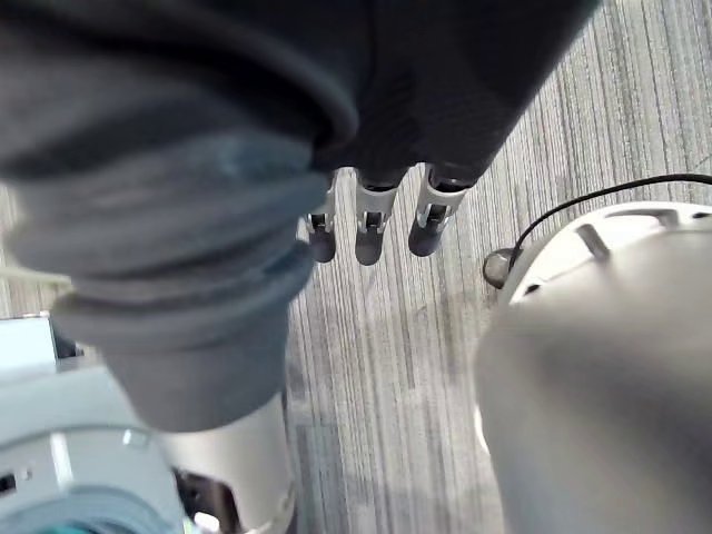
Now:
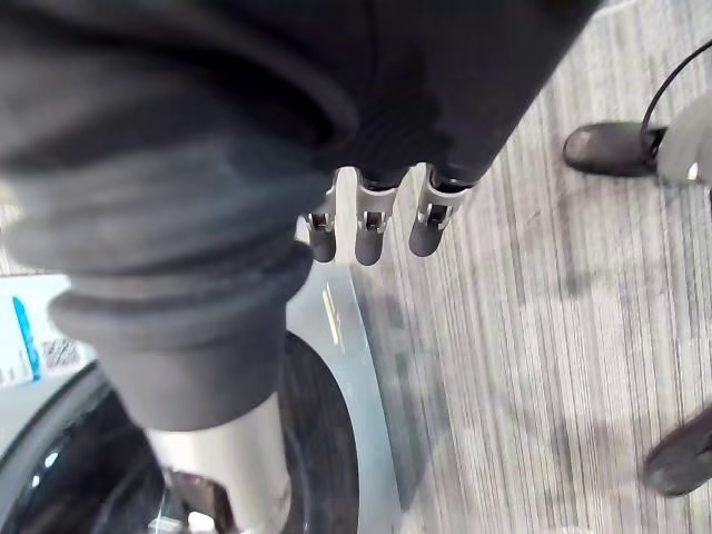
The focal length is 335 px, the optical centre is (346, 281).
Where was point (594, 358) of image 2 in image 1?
[471, 442]
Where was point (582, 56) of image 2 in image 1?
hidden
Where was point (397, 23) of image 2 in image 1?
on the gripper
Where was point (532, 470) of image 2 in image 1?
out of view
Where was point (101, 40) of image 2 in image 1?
on the gripper
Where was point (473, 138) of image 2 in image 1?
on the gripper
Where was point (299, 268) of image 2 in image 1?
on the gripper
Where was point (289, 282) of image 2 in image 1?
on the gripper
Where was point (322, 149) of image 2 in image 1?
on the gripper
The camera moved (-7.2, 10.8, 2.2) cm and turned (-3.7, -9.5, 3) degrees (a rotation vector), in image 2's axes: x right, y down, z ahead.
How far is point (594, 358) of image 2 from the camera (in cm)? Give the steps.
Match in image 1: (471, 442)
Lens distortion: small
With the camera's turn undone = (471, 442) rotated by (3.7, 9.5, -3) degrees = (543, 419)
Parallax in y = 419 − 358 = 61 px
Pixels from centre = 419 − 281 = 138 px
Depth = (focal length × move down − pixels from centre × move ahead) ÷ parallax = (335 × 10.8 − 138 × 2.2) ÷ 61 = (3618 − 303.6) ÷ 61 = 3314.4 ÷ 61 = 54.3 cm
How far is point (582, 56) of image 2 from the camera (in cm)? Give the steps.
Match in image 1: hidden, so can't triangulate
Depth by eye ≈ 47.4 cm
